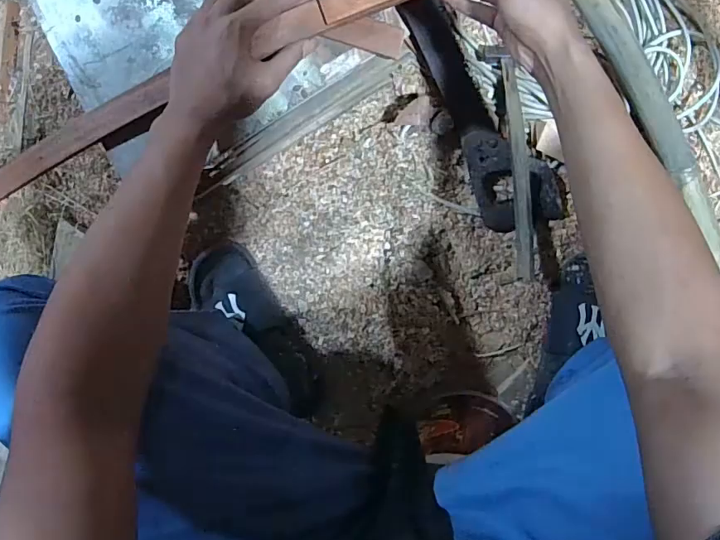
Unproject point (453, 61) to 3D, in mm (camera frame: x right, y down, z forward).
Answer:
(114, -243, 562)

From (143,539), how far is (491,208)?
518 millimetres

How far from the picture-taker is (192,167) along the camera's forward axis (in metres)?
0.361

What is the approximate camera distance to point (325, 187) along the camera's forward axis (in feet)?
2.138

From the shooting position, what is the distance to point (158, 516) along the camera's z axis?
339mm

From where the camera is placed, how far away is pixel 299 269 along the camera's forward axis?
0.705 meters

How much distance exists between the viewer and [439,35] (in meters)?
0.550

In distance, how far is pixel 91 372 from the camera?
0.255 m

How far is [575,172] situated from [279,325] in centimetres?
46.6

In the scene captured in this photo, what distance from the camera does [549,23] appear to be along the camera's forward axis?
0.338m

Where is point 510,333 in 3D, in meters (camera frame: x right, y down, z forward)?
(0.203, 0.088, 0.670)

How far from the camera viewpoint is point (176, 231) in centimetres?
34.3

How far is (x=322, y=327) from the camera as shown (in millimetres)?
719

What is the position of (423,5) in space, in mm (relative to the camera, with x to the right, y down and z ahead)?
(79, -304, 534)
